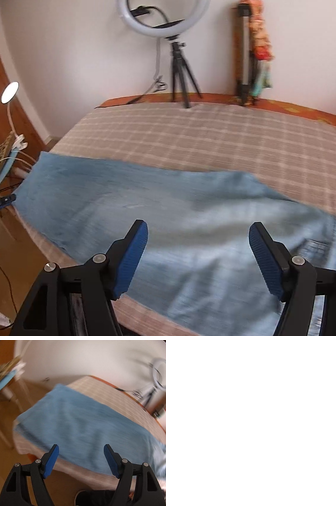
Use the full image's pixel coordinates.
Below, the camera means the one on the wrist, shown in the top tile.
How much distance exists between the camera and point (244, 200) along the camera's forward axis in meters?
0.269

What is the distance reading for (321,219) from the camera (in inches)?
7.52

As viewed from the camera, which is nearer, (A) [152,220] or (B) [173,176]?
(A) [152,220]

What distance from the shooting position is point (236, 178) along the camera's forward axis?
0.994 feet

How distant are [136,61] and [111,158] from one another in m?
0.428

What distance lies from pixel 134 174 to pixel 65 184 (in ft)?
0.728

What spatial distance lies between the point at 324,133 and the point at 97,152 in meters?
0.643

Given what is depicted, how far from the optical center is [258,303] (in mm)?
159

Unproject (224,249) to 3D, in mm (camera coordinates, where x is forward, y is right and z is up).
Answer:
(231, 76, -115)

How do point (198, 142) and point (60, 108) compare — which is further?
point (60, 108)

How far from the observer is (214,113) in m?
0.499

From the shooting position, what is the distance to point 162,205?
1.041 feet

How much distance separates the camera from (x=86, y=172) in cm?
45.5

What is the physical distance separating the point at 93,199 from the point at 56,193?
159 millimetres

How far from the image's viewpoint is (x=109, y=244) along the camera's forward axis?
29.1cm

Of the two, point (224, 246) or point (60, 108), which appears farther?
point (60, 108)

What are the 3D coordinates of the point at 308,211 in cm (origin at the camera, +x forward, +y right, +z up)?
(21.0, 20.7, -6.5)
